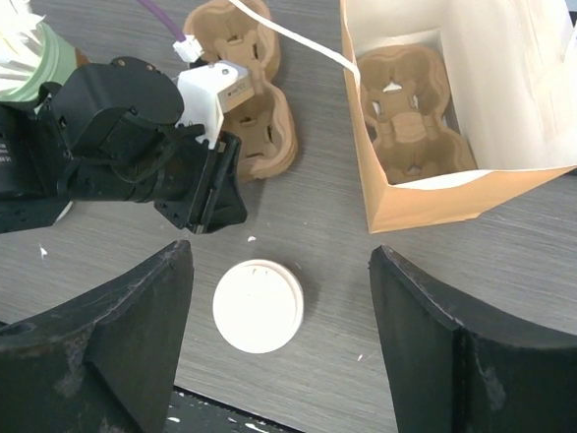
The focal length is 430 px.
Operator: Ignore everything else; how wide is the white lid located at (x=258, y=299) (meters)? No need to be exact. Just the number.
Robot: 0.09
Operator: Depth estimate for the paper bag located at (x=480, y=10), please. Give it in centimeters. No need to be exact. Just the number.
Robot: 36
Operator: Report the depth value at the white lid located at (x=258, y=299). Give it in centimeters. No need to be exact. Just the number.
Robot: 41
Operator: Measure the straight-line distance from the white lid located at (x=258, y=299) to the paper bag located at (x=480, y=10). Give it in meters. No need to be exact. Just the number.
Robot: 0.32
